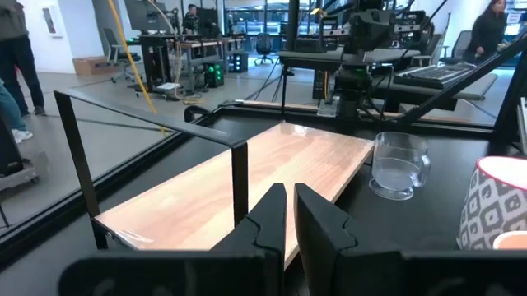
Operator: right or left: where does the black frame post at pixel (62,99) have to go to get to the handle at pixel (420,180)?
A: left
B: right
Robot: B
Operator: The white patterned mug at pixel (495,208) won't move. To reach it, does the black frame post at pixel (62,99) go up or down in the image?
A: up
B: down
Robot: B
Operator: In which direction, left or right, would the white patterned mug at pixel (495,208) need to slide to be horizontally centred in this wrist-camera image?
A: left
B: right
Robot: A
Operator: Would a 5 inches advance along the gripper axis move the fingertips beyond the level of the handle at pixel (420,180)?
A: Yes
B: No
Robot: B
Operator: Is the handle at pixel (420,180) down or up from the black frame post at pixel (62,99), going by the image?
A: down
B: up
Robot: A
